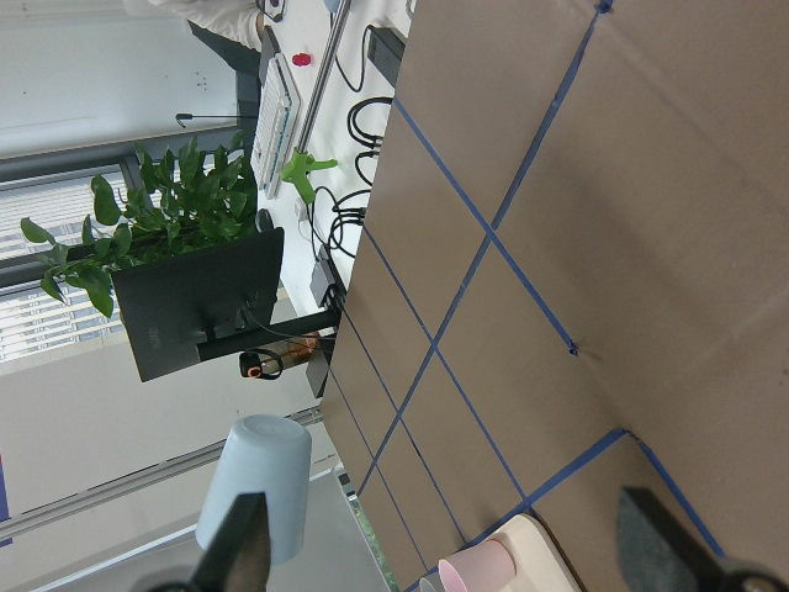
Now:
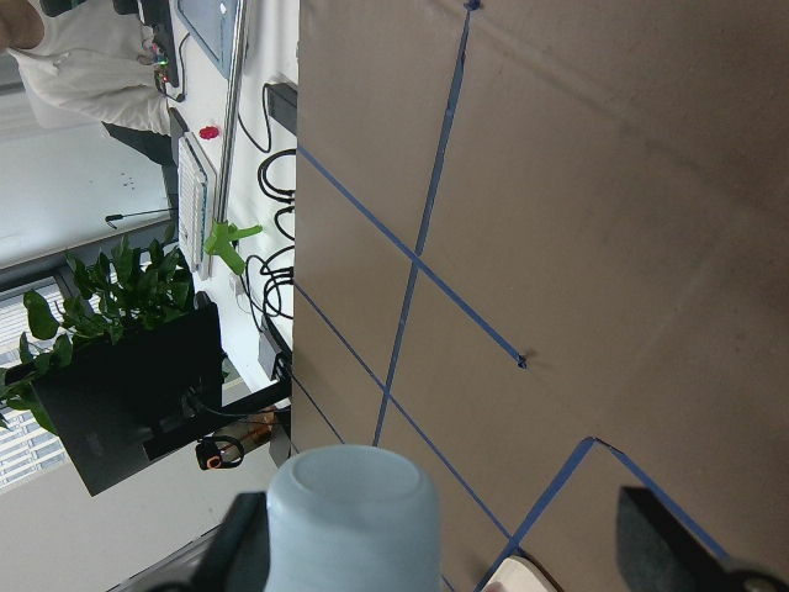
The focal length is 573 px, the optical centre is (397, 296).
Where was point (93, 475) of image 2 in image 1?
[147, 364]
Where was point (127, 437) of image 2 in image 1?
[183, 335]
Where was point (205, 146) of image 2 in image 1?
[294, 71]
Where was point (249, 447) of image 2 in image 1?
[288, 364]
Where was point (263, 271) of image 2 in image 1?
[334, 209]
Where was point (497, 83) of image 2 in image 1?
[609, 87]
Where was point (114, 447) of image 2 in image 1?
[170, 342]
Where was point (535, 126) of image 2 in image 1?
[638, 137]
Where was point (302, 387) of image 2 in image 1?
[351, 322]
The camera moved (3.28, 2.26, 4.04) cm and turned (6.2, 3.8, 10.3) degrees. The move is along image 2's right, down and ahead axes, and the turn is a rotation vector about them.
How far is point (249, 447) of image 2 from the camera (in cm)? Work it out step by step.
Same point in image 1: (288, 364)
Lens distortion: small
Without the rotation = (288, 364) rotated by (-6.2, -3.8, -10.3) degrees = (266, 452)
Shift in x = 266 - 249 = 17 px
Pixels from centre = 266 - 397 = -131 px
Depth = (focal length · move right - pixels from centre · move ahead) / shift = (573 · 3.28 - (-131) · 4.04) / 17 = (1879.44 - (-529.24)) / 17 = 2408.68 / 17 = 141.7 cm
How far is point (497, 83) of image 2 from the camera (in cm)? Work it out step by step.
Same point in image 1: (609, 87)
Lens distortion: small
Without the rotation = (609, 87) rotated by (-6.2, -3.8, -10.3) degrees = (528, 129)
Shift in y = 129 - 83 = 46 px
Pixels from centre = 129 - 296 = -167 px
Depth = (focal length · move down - pixels from centre · move ahead) / shift = (573 · 2.26 - (-167) · 4.04) / 46 = (1294.98 - (-674.68)) / 46 = 1969.66 / 46 = 42.8 cm
